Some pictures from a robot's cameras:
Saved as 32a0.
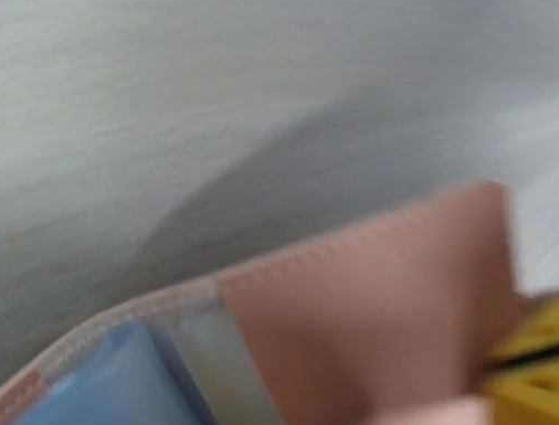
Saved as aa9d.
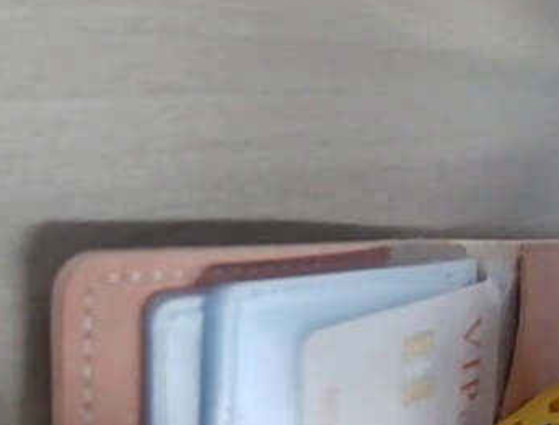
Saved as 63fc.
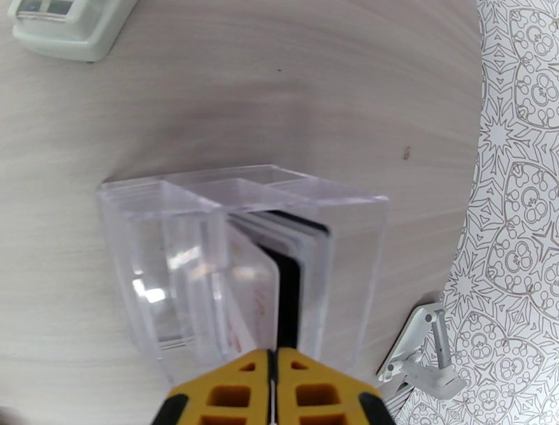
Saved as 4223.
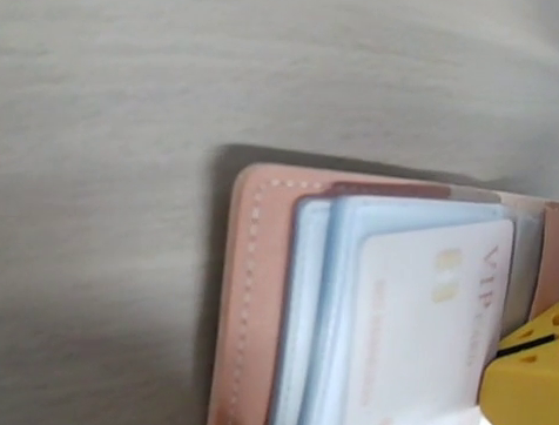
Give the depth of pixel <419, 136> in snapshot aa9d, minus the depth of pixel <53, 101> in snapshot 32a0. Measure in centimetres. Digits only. 4.9
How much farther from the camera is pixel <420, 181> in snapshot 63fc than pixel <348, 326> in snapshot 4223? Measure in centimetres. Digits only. 12.5
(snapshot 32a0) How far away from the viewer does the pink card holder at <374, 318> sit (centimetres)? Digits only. 9.0
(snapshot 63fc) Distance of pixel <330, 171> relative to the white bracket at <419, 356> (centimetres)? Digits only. 29.3
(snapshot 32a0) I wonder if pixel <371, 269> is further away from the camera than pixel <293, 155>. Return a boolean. false
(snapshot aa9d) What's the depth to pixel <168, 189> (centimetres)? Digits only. 9.1
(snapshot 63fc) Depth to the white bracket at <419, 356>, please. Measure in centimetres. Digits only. 31.2
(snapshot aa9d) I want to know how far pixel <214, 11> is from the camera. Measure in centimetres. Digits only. 9.5
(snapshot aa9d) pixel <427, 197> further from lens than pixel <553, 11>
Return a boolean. false
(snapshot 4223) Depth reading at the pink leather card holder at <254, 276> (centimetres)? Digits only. 8.5
